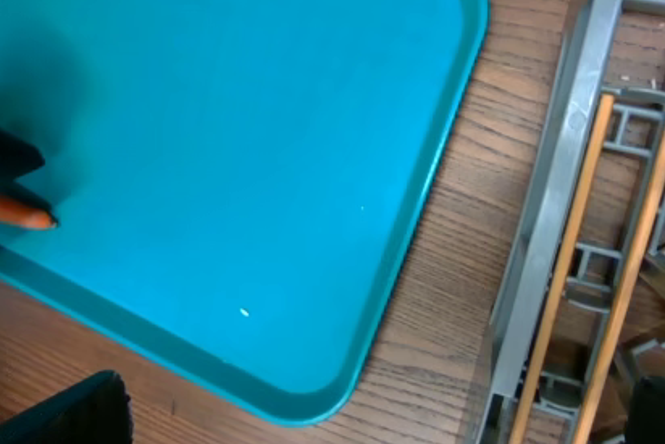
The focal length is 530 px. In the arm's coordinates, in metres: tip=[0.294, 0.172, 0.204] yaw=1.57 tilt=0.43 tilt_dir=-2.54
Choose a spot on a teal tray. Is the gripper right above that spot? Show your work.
Teal tray: pixel (225, 63)
Going straight down, the gripper lands at: (471, 245)
Gap right in the picture ≈ -0.156 m
Gap up in the picture ≈ 0.109 m
Picture right, in the arm's axes = (cos(yaw), sin(yaw)) = (cos(1.57), sin(1.57)) = (0.001, 1.000)
Picture up, in the arm's axes = (-sin(yaw), cos(yaw)) = (-1.000, 0.001)
Move = gap right × picture right + gap up × picture up = -0.156 × (0.001, 1.000) + 0.109 × (-1.000, 0.001) = (-0.109, -0.156) m
Target = tip + move = (0.294, 0.172) + (-0.109, -0.156) = (0.185, 0.016) m
Length of the move = √((-0.109)² + (-0.156)²) = 0.190 m
Lined up (within 0.02 m)? 0.190 ≥ 0.02, so no
